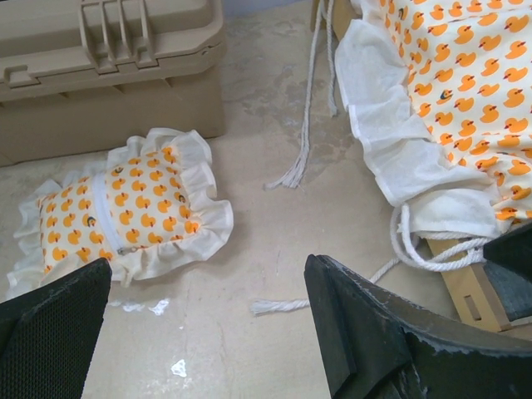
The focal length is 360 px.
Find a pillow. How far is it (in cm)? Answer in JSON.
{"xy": [133, 214], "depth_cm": 39.5}
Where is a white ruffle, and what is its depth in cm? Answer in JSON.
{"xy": [145, 263], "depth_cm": 38.5}
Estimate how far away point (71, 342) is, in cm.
10.8
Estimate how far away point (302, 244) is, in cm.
42.5
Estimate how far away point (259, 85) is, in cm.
53.2
